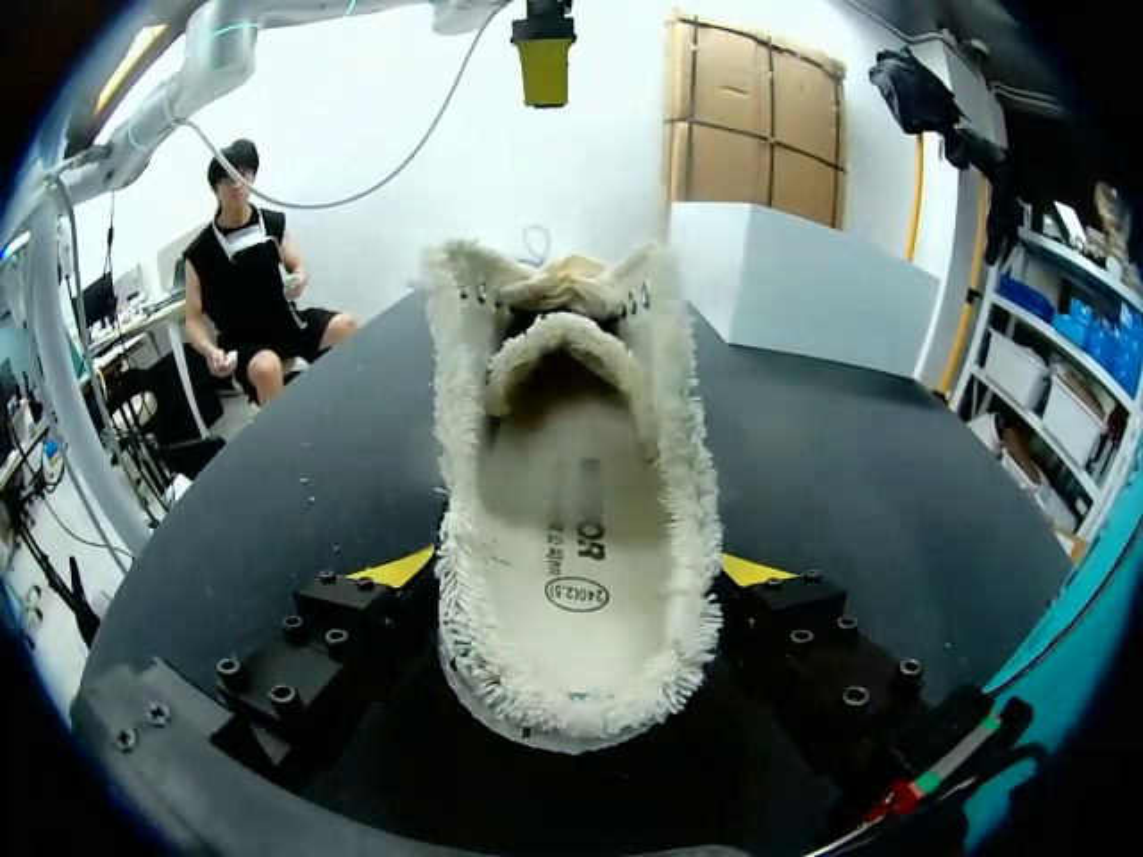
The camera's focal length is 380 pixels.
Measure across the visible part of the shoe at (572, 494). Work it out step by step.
Physical size ~ 6.6 cm
Opposite edges: (449, 500), (715, 489)
Size in the image = sqrt((715 - 449)**2 + (500 - 489)**2) = 266 px
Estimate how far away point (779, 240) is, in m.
0.281
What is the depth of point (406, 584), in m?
0.080
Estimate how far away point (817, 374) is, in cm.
30.7
